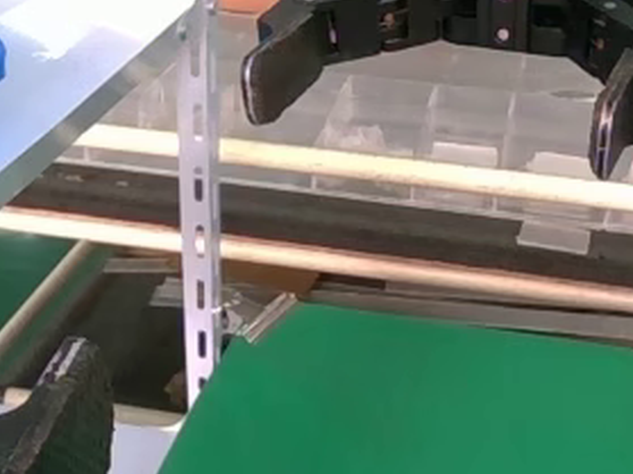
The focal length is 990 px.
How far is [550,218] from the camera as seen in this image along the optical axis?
1017 mm

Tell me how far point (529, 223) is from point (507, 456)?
374mm

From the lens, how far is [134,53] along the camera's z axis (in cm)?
53.7

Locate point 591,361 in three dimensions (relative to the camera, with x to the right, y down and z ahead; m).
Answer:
(0.230, 0.105, 0.807)

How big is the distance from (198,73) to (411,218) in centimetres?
42.9

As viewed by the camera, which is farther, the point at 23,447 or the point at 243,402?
the point at 243,402

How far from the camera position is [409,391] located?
0.763 metres

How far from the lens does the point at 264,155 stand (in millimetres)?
1028

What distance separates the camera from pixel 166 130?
112.2 centimetres

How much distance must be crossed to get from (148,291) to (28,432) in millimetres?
1618

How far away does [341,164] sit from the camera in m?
1.005

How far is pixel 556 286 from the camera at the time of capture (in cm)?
98.5

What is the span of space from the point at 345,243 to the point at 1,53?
67.1 centimetres

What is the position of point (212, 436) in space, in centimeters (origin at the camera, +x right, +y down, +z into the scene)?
(-7.4, 14.4, 70.5)

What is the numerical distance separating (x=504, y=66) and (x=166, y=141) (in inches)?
19.84

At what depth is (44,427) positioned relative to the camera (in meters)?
0.131

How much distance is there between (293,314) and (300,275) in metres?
0.234

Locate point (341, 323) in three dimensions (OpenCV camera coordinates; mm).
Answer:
(23, 74, 839)

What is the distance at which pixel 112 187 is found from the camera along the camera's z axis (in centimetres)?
110.8
